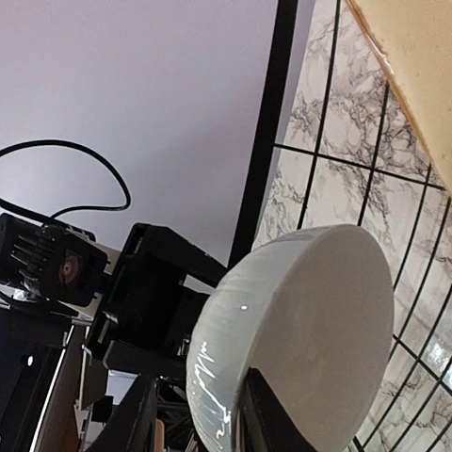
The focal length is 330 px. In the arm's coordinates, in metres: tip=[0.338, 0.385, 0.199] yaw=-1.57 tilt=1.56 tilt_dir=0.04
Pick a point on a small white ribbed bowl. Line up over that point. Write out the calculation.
Small white ribbed bowl: at (300, 313)
Spot straight below the gripper: (194, 385)
Offset right in the image ≈ 0.018 m
Offset up in the image ≈ 0.021 m
Image right, in the arm's axes = (cos(yaw), sin(yaw)) = (cos(-1.57), sin(-1.57)) = (0.001, -1.000)
Image up, in the arm's axes = (-sin(yaw), cos(yaw)) = (1.000, 0.001)
Move = offset right × image right + offset up × image up = 0.018 × (0.001, -1.000) + 0.021 × (1.000, 0.001) = (0.021, -0.018) m
New position = tip + move = (0.338, 0.385) + (0.021, -0.018) = (0.359, 0.367) m
Length of the move = √(0.021² + (-0.018)²) = 0.028 m
Lined up before moving (within 0.02 m)? 0.028 ≥ 0.02, so no
